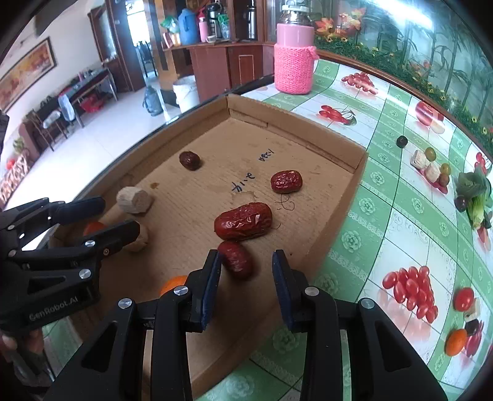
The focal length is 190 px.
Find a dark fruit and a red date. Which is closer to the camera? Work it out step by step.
Dark fruit: at (190, 160), depth ~ 19.0 cm
Red date: at (250, 220), depth ~ 13.6 cm
Compare the depths: 13.6 < 19.0
Closer to the camera: red date
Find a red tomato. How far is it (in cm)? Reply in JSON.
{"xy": [389, 282], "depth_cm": 12.2}
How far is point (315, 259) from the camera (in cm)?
11.9
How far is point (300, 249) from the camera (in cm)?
14.6
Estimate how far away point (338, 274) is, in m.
0.133
